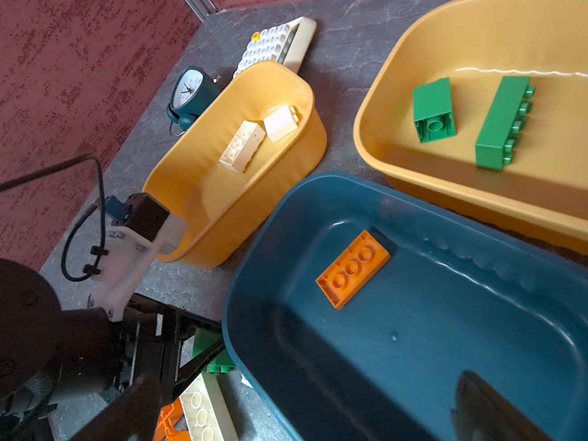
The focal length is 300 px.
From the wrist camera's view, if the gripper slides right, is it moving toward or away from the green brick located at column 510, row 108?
Toward.

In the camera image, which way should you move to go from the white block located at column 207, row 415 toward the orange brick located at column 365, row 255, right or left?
Right.

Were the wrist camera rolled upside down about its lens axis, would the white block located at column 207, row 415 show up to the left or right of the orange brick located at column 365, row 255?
Right.

